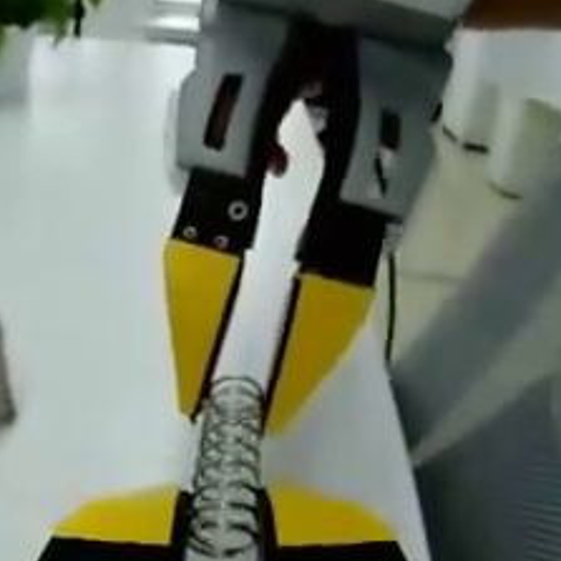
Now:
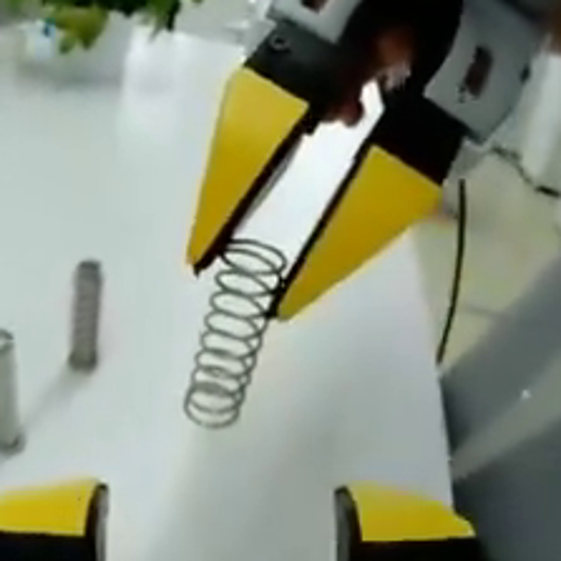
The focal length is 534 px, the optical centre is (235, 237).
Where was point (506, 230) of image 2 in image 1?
[438, 191]
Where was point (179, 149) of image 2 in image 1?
[89, 160]
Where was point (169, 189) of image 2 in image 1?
[81, 206]
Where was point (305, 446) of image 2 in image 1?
hidden
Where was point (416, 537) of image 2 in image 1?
on the gripper
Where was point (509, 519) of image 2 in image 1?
[487, 512]
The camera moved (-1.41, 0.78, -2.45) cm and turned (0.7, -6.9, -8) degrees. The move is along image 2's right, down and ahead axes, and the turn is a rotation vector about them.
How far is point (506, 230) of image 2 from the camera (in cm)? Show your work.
Same point in image 1: (438, 191)
Lens distortion: too large to triangulate
Depth by eye: about 310.6 cm
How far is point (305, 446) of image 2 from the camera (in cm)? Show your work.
Same point in image 1: hidden, so can't triangulate
Depth by eye: about 23.9 cm
